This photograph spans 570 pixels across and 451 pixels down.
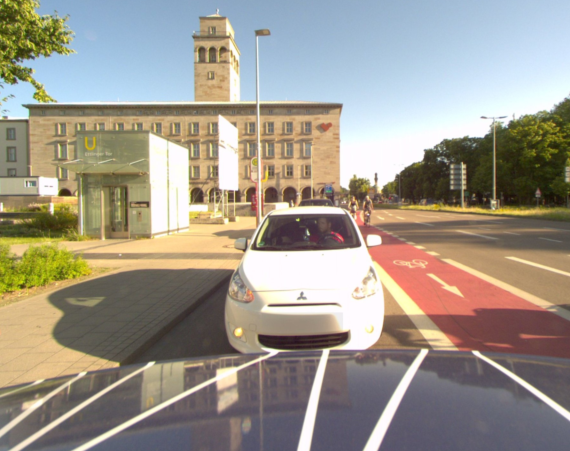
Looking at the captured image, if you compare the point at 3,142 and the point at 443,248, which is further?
the point at 3,142

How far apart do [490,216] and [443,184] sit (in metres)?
53.3

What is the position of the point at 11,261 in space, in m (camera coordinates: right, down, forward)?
(-5.50, 0.69, 6.95)

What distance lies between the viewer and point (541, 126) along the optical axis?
45.1 metres

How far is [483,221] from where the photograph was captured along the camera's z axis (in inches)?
664

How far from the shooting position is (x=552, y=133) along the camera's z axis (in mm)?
46913

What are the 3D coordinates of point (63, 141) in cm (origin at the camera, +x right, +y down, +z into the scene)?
(-4084, -1616, 6073)

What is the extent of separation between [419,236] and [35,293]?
1181cm

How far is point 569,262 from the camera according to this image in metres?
6.26

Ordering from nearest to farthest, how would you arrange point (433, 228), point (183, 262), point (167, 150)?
point (183, 262)
point (167, 150)
point (433, 228)

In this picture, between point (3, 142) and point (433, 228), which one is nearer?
point (433, 228)

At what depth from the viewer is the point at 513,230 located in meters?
12.0

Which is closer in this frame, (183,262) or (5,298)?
(5,298)

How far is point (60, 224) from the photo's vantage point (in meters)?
15.8

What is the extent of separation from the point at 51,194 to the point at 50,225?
44.2 m

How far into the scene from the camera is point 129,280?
22.0ft

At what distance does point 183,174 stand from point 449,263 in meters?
12.5

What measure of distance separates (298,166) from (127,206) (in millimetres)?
45366

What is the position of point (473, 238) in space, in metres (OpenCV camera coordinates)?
(7.46, 0.52, 10.55)

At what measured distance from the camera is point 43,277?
5881mm

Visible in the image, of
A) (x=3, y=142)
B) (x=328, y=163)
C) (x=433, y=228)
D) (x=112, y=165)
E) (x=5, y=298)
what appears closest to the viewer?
(x=5, y=298)

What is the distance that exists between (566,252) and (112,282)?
11463 millimetres

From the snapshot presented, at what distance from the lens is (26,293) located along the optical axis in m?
5.62
